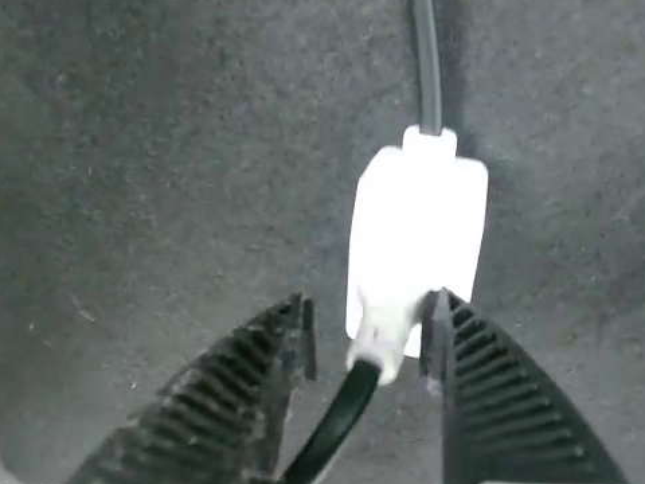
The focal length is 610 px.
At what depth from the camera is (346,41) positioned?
0.135 metres

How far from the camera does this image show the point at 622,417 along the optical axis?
7.62 inches

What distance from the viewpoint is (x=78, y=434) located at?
9.36 inches

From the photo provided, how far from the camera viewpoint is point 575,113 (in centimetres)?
13.8

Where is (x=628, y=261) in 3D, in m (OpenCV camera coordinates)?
(0.081, 0.005, 0.159)

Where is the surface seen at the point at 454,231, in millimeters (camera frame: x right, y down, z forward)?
(31, -2, 141)

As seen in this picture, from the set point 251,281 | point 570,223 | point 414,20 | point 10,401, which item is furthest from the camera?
point 10,401

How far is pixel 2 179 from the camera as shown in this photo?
0.566ft

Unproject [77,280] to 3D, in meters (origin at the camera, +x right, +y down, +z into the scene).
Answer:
(-0.075, 0.012, 0.192)

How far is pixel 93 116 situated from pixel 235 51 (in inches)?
1.65

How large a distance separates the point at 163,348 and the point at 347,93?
0.360ft

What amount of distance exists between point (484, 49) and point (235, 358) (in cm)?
8.4

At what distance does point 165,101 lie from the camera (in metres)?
0.150

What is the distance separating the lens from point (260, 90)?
0.145 m

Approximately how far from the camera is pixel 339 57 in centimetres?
13.7

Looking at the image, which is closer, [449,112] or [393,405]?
[449,112]

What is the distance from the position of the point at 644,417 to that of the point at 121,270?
17.0 cm

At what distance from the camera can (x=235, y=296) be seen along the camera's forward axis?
0.608ft

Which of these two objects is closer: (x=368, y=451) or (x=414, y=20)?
(x=414, y=20)

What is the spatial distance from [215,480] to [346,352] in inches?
4.33

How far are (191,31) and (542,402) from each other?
106 mm

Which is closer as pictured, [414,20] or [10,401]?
[414,20]

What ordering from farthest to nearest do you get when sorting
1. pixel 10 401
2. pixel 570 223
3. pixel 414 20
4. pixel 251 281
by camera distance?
pixel 10 401 → pixel 251 281 → pixel 570 223 → pixel 414 20
